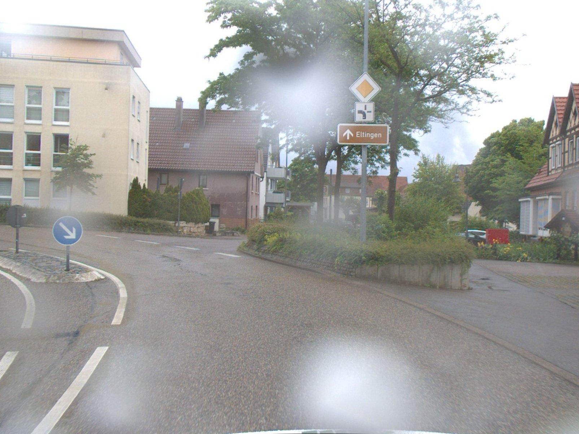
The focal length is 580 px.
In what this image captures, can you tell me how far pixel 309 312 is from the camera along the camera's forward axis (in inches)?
354

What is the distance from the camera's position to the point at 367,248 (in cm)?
1349

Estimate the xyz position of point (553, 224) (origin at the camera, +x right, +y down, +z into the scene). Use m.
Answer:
(12.98, 0.37, 28.22)

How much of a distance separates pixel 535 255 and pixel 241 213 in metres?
26.8

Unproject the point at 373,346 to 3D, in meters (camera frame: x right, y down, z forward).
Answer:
(0.97, 1.42, 6.69)

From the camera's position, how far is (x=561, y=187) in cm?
3337

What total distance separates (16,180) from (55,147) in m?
3.03

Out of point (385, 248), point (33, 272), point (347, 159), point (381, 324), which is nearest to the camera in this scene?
point (381, 324)

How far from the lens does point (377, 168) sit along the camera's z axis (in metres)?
29.9

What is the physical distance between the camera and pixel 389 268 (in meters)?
13.3

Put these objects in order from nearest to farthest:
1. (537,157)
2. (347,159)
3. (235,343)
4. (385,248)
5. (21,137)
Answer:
(235,343)
(385,248)
(347,159)
(21,137)
(537,157)

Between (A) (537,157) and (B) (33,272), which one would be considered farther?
(A) (537,157)

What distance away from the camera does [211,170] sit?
1968 inches

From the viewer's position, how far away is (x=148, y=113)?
45.5m

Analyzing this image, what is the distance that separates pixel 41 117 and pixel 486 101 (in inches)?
1168

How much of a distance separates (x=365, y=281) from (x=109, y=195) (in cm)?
2844

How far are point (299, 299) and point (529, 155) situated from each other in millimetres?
48282

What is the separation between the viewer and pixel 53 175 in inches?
1475

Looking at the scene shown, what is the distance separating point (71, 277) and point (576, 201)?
27.4 m

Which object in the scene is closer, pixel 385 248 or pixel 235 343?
pixel 235 343

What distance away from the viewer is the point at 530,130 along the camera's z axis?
1876 inches

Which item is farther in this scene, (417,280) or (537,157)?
(537,157)

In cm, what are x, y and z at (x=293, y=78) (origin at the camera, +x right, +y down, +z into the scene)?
(13, -405, 1790)
